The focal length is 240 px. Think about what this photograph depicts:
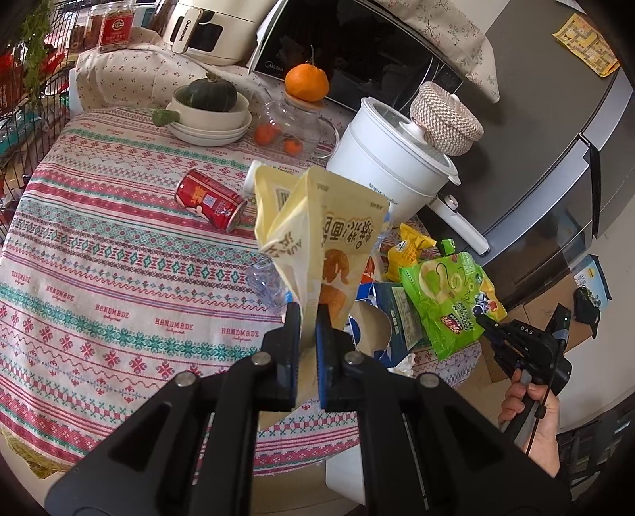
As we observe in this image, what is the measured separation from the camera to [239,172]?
38.3cm

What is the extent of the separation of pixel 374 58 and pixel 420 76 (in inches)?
4.48

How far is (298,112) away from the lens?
39.5cm

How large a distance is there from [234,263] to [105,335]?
0.17 meters

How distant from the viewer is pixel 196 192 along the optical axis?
0.868ft

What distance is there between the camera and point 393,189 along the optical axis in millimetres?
382

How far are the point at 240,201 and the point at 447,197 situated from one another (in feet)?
1.37

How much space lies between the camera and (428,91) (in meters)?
0.34

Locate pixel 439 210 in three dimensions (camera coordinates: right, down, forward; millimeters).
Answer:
(280, -84, 458)

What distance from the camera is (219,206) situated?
26.9cm

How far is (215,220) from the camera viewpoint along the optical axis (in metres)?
0.28

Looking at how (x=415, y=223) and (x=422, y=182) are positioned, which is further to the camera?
(x=415, y=223)

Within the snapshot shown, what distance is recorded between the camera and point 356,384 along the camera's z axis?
7.0cm

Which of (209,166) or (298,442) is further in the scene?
(209,166)

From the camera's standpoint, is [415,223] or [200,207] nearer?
[200,207]

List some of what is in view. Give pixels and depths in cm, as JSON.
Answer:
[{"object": "red drink can", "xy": [210, 201], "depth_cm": 26.8}, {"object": "dark green squash", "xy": [210, 93], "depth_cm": 32.8}, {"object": "patterned tablecloth", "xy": [119, 278], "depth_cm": 20.2}, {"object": "white electric pot", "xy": [389, 159], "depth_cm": 35.2}, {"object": "small yellow wrapper", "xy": [411, 248], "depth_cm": 38.3}, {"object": "pale yellow snack pouch", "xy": [318, 234], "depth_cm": 9.6}]

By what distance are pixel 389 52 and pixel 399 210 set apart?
0.35m

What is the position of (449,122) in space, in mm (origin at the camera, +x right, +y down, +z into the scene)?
(257, -231, 342)
